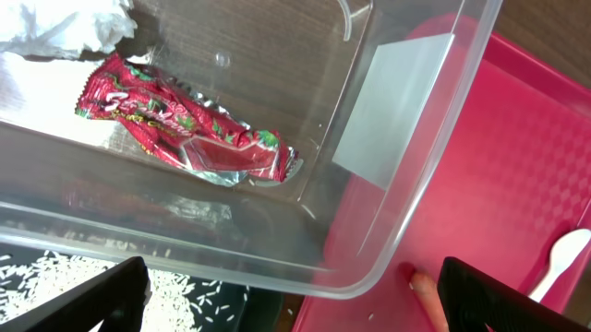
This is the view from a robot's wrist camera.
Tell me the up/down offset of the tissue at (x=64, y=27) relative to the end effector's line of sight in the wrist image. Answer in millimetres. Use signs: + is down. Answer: -70
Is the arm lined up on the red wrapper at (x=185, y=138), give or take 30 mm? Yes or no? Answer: No
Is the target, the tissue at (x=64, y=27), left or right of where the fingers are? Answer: left
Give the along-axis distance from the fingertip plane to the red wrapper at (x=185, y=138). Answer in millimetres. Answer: 101
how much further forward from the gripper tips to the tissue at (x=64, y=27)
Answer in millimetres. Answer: 88
